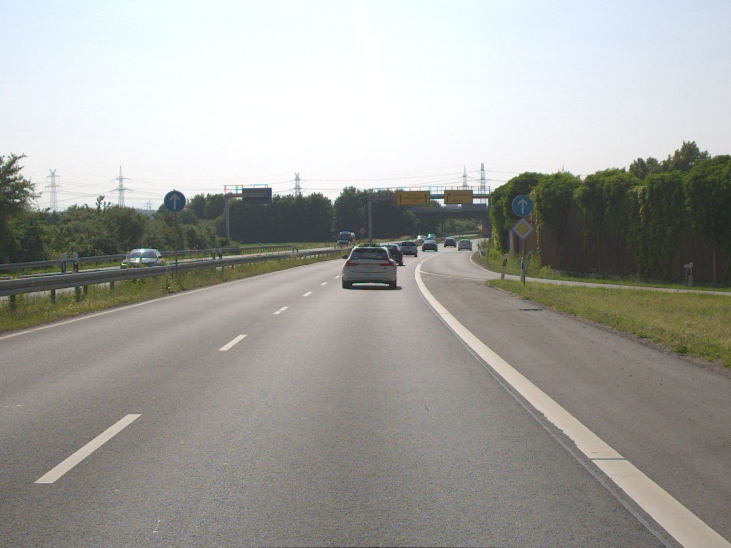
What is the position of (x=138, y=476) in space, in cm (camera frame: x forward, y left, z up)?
(1006, 146, -129)

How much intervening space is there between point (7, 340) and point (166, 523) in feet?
49.9

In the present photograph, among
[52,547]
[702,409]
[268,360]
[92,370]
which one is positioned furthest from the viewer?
[268,360]

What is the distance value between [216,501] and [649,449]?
3.85m

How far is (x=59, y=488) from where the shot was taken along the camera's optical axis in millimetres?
9592

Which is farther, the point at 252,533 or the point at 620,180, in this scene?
the point at 620,180

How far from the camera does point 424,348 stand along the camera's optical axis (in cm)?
2233

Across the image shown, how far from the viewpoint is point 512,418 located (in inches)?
535

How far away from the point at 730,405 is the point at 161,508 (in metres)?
7.46

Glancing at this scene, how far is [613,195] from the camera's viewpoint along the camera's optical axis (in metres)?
74.9

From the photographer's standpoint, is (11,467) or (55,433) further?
(55,433)

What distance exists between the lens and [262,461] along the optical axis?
10.8m

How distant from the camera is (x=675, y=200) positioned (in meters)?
68.2

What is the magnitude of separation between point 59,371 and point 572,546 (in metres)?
10.9

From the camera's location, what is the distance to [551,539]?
26.6ft

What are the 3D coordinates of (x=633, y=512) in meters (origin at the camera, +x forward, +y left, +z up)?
(9.01, -1.55, -1.36)

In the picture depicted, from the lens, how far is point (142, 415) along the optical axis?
13.5 metres

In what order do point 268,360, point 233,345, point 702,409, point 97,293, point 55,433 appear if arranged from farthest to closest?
point 97,293 → point 233,345 → point 268,360 → point 702,409 → point 55,433

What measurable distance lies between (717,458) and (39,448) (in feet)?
16.0

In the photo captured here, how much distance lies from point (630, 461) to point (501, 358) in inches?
370

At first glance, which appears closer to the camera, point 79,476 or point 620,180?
point 79,476

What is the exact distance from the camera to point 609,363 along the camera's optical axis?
1965 cm

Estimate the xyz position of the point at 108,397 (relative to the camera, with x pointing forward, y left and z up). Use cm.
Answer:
(1503, 247, -118)
